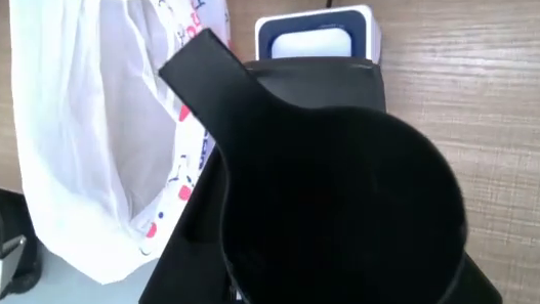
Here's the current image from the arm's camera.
Relative to the spot at pixel [176, 23], how far back does the spot at pixel [239, 48] sit? Give it in millimeters. Roughly is fine. Tell me briefly. Around 87 millimeters deeper.
Estimate the depth separation of the spot at pixel [24, 94] relative to the spot at pixel [443, 85]. Give it in millimeters. Roughly is fine. Tell me briefly. It's 43 millimeters farther away.
I'm checking: the spot at pixel [282, 22] further than 140 millimeters from the camera? Yes
